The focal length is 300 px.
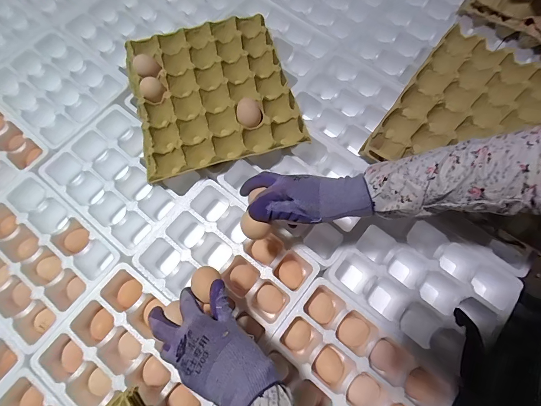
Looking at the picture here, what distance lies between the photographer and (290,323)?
43.7cm

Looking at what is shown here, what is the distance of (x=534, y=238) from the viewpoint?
413mm

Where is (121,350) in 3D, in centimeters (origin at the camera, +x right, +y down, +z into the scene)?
(-22.9, 22.6, 45.2)

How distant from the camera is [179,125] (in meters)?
0.501

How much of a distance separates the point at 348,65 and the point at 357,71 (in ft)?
0.076

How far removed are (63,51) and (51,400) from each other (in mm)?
625

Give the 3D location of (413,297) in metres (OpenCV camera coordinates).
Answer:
(0.216, 0.143, 0.446)

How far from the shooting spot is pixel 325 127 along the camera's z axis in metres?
0.605

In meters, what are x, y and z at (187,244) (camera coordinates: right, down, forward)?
(-0.148, 0.075, 0.530)

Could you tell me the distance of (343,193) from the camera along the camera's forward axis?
338mm

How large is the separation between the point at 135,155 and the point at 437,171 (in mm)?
478

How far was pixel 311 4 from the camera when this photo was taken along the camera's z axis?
0.649m

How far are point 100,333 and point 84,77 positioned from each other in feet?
1.569

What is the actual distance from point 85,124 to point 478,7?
2.679 ft

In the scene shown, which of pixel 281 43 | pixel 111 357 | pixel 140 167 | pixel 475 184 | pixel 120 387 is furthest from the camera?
pixel 281 43

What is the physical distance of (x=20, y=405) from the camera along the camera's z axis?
424 millimetres

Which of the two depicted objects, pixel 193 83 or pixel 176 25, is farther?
pixel 176 25

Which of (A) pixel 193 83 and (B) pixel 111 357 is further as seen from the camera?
(A) pixel 193 83

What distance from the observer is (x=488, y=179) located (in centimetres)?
30.8

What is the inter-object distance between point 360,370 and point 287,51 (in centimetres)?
59.1

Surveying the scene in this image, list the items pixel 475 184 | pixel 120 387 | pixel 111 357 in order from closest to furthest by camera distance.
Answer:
pixel 475 184
pixel 120 387
pixel 111 357

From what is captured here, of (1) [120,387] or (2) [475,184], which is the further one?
(1) [120,387]

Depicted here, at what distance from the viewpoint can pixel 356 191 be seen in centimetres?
33.4
